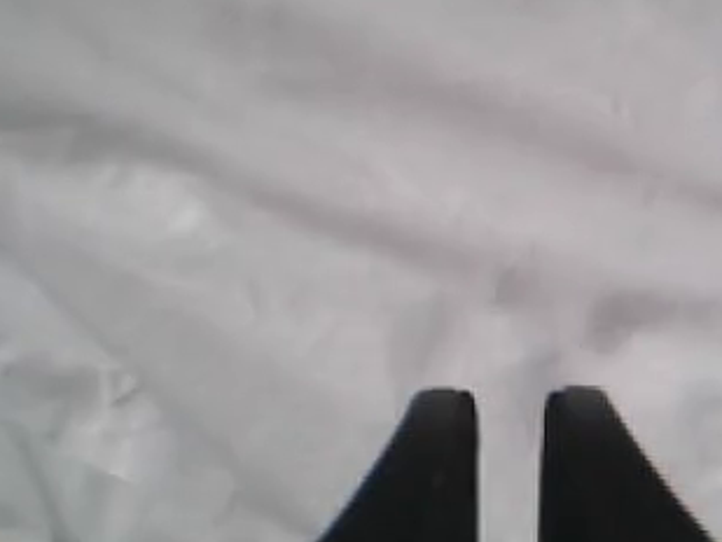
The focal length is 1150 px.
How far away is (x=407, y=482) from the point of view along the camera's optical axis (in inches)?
3.79

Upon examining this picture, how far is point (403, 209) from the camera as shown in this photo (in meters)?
0.294

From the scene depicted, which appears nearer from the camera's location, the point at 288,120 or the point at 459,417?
the point at 459,417

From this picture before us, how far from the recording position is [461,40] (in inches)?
11.32

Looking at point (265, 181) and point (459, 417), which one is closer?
point (459, 417)

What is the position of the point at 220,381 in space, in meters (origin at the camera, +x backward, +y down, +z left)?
(-0.309, 0.028, 0.036)

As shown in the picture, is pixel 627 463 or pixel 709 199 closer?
pixel 627 463

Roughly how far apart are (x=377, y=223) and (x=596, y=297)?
59 millimetres

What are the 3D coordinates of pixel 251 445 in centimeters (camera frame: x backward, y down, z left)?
(-30.8, 4.4, 2.7)

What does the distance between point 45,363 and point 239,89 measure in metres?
0.090

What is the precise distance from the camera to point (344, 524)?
9.2 centimetres

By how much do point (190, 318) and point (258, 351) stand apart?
2.0 centimetres

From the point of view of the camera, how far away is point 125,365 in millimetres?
317

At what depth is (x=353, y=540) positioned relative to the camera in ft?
0.292

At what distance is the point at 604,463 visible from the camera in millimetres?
98

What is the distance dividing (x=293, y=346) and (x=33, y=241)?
0.076m

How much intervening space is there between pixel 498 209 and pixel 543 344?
0.117ft

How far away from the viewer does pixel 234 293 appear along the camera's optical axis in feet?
1.004

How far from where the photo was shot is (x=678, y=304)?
0.911ft

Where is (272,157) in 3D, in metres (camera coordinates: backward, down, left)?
(-0.301, -0.029, 0.023)
